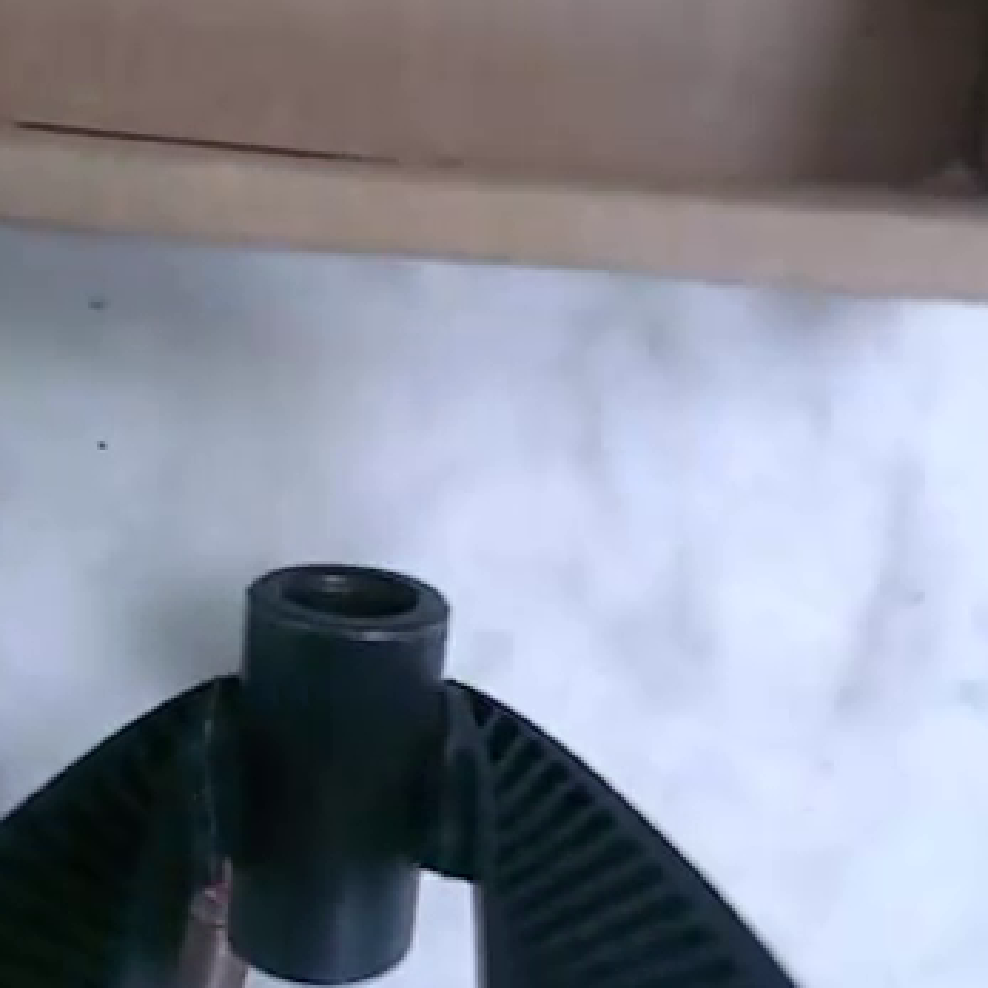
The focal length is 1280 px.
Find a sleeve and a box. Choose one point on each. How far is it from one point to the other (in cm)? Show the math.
Sleeve: at (345, 838), depth ≈ 12.0 cm
Box: at (286, 200), depth ≈ 9.0 cm
Gap across the image ≈ 5.2 cm
Depth gap = 12.0 - 9.0 = 3.0 cm
Straight-line distance = sqrt(gap across the image^2 + depth gap^2) = sqrt(5.2^2 + 3.0^2) = 6.0 cm
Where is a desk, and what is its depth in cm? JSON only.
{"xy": [801, 568], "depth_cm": 13.7}
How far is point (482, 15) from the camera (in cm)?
12.4
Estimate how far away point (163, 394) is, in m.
0.139
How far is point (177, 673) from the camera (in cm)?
14.7
